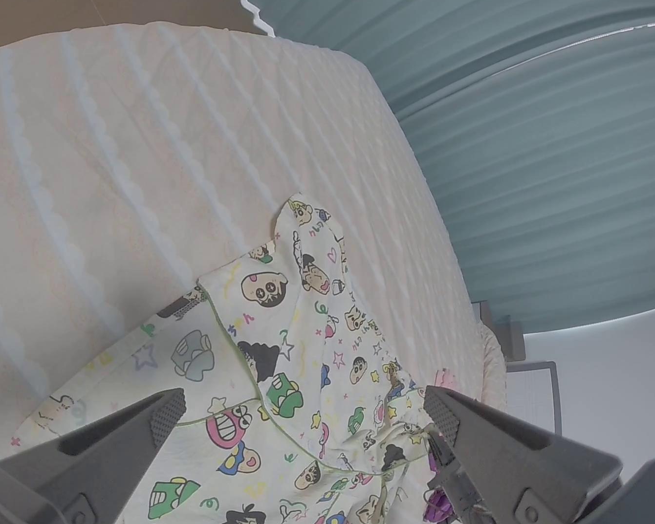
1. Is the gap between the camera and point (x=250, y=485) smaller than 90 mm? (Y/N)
N
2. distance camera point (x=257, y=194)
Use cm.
It's about 31.3 cm away.
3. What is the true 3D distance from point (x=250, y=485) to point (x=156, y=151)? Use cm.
My estimate is 36.3 cm.
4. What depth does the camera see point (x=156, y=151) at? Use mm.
It's roughly 217 mm from the lens.
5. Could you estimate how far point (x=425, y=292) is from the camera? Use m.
Close to 0.716 m.
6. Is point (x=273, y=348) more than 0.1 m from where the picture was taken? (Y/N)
Y
